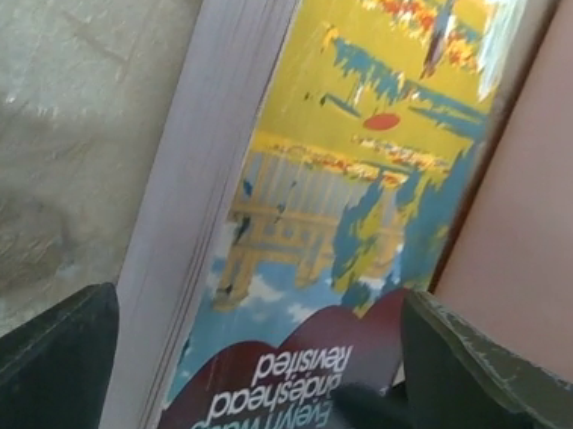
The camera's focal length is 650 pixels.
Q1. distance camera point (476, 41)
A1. 225 mm

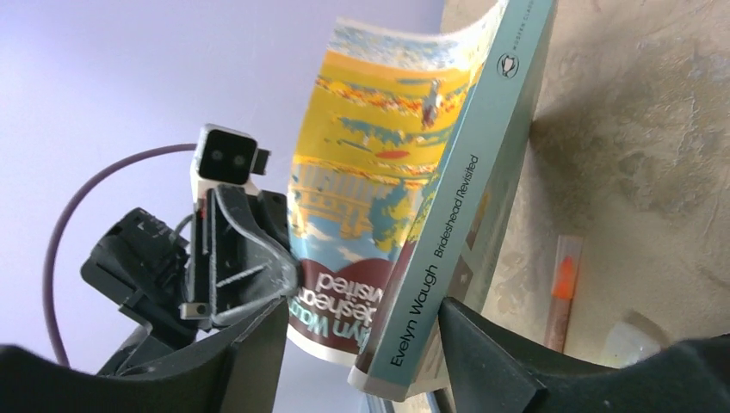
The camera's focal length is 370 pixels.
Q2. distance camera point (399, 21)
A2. 497 mm

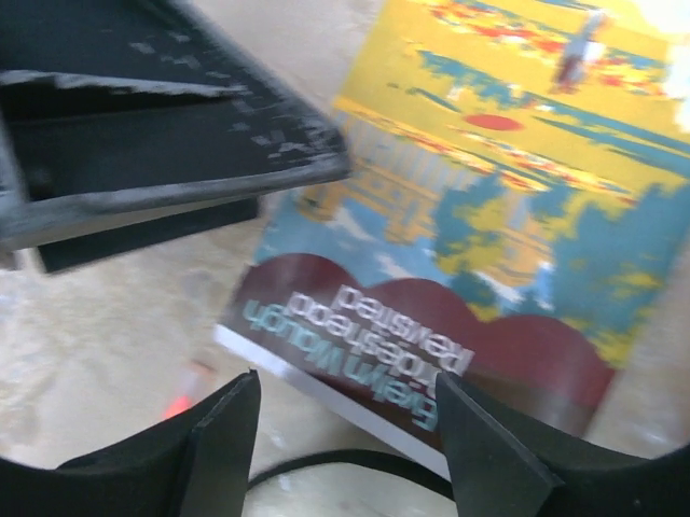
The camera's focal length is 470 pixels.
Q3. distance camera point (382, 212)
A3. 167 mm

